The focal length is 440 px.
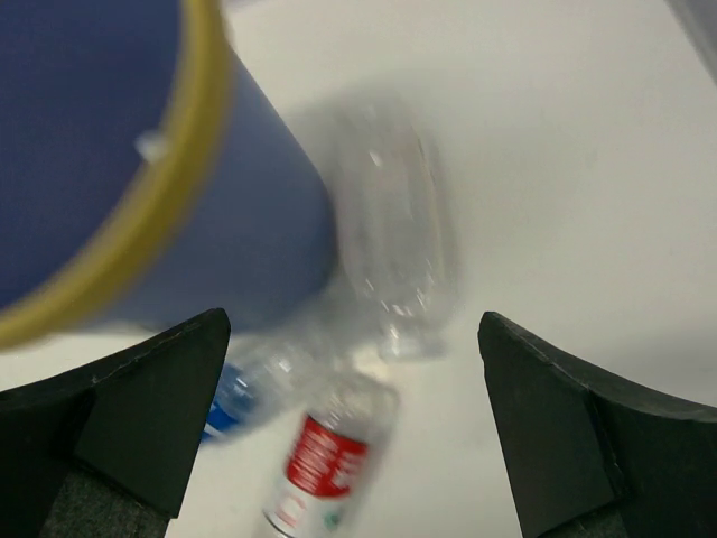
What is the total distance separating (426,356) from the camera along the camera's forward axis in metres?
0.405

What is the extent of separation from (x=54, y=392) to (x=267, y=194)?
0.207m

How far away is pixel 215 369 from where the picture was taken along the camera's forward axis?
5.55 inches

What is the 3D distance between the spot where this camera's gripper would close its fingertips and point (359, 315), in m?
0.282

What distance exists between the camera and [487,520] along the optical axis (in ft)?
1.184

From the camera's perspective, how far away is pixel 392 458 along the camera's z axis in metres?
0.392

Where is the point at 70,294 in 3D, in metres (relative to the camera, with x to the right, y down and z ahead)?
(-0.123, 0.012, 0.180)

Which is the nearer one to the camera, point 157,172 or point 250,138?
point 157,172

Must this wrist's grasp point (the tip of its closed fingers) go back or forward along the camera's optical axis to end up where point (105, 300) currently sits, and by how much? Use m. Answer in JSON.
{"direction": "forward", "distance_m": 0.040}

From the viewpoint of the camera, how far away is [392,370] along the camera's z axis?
410mm

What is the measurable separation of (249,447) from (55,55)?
0.365m

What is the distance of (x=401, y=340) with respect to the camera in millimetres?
363

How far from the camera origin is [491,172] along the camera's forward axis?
42.9cm

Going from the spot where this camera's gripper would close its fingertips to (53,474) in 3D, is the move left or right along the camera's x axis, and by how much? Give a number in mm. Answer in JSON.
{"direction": "left", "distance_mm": 45}

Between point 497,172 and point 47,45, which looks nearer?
point 47,45

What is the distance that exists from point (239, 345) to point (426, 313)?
195 millimetres

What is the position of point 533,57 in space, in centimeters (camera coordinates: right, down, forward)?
(16.8, -21.1, 44.2)

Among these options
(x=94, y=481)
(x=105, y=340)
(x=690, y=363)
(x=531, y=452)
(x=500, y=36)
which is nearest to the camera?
(x=94, y=481)

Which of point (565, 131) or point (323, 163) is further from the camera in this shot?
point (323, 163)

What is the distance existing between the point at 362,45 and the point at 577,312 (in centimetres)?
36.8

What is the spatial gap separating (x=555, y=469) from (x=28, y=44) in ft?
1.294

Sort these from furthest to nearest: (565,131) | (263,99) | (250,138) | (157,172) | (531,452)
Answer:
(565,131) → (263,99) → (250,138) → (157,172) → (531,452)

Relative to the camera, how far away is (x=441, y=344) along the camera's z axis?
404mm

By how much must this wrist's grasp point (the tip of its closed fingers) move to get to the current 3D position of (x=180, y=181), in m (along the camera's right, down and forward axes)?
(-0.073, -0.055, 0.036)

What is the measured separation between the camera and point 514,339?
11.4cm

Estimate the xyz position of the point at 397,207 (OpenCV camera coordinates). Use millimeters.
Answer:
(24, -49, 375)

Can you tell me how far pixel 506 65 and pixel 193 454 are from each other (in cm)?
45.7
